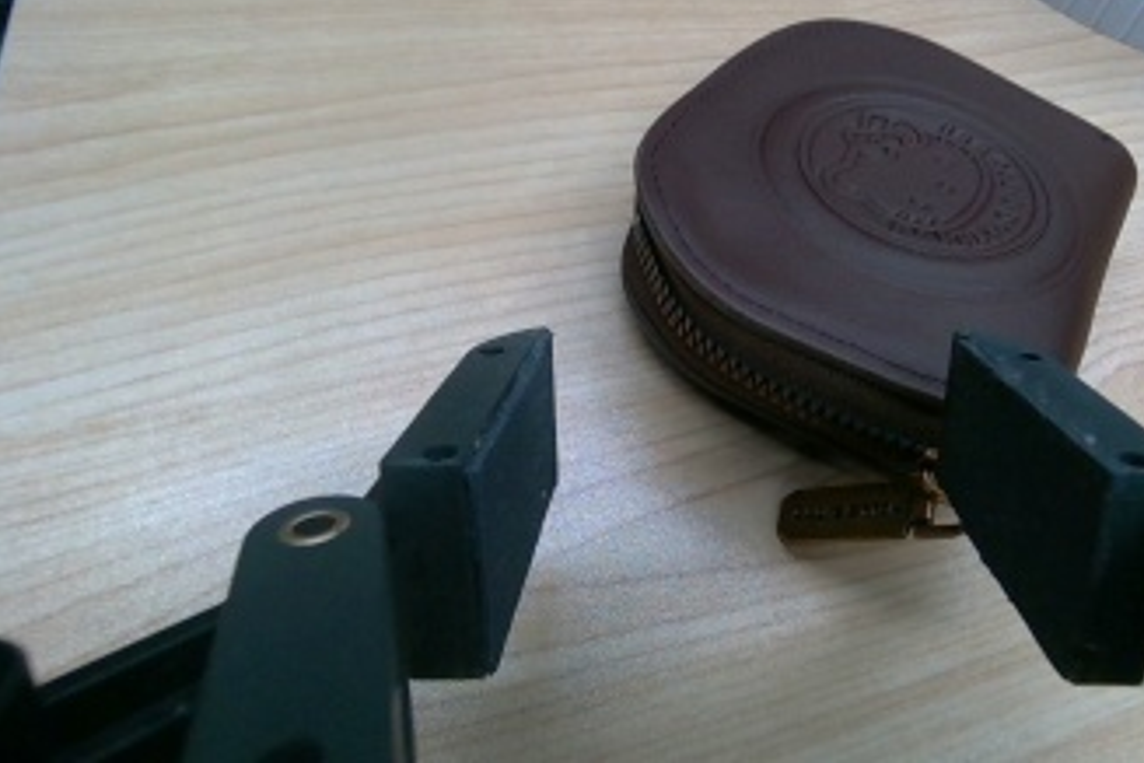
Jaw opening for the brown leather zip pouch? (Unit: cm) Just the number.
8.5
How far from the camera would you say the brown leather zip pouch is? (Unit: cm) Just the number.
13.8
